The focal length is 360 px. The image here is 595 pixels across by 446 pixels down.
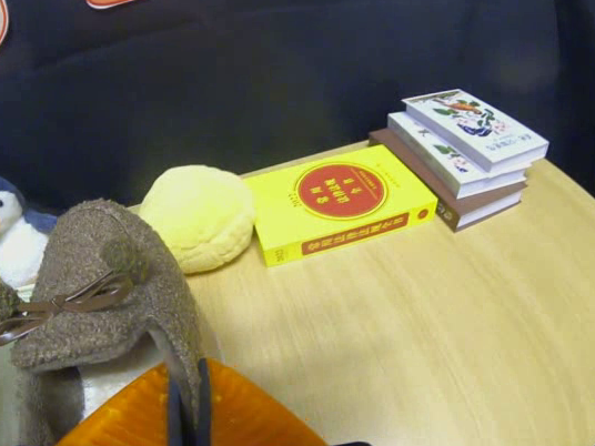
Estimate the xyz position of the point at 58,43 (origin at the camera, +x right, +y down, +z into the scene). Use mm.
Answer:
(-365, -344, 430)

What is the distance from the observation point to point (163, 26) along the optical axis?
47.3 centimetres

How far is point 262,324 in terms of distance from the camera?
410mm

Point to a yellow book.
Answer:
[338, 199]

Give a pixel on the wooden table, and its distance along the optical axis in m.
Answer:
[446,343], 0.368 m

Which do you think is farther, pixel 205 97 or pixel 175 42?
pixel 205 97

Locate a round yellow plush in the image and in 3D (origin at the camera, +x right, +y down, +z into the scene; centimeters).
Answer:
(198, 216), at (-11.4, -0.8, 41.1)

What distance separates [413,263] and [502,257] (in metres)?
0.139

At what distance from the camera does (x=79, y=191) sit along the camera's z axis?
650 millimetres

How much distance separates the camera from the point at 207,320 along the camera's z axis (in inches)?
16.43

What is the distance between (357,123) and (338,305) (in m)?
0.453

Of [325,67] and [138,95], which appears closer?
[138,95]

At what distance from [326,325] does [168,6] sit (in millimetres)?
569

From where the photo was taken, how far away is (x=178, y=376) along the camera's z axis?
4.60 inches

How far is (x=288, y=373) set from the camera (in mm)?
358

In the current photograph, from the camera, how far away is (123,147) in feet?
1.992

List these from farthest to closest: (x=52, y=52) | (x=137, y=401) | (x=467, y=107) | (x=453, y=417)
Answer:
(x=467, y=107)
(x=52, y=52)
(x=453, y=417)
(x=137, y=401)

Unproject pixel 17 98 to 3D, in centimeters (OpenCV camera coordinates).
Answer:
(-48.2, -26.3, 47.0)

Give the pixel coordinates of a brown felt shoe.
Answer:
(103,298)

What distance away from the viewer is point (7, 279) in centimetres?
41.4

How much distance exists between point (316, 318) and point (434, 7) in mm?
704

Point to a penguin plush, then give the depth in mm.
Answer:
(3, 227), 378 mm
